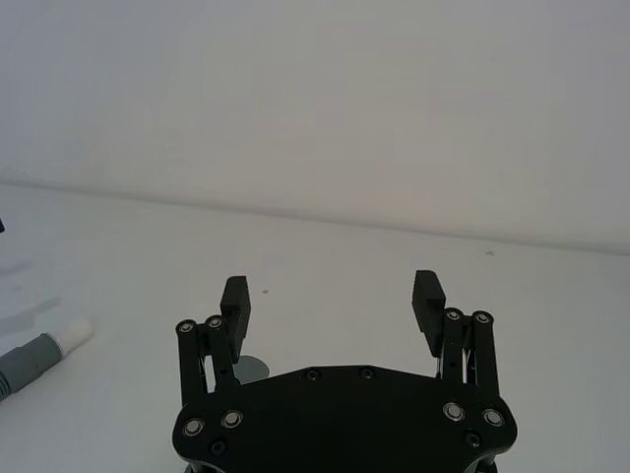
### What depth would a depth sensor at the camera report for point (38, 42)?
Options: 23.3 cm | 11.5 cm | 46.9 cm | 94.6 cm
46.9 cm

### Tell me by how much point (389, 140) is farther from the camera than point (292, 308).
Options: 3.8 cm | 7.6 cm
7.6 cm

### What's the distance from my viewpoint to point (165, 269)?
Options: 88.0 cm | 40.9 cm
40.9 cm

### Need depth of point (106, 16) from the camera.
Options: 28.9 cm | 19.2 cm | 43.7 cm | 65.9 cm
43.7 cm

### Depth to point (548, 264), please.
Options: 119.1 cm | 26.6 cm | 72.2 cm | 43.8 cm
43.8 cm

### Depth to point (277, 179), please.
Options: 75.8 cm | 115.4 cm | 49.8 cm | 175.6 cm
49.8 cm

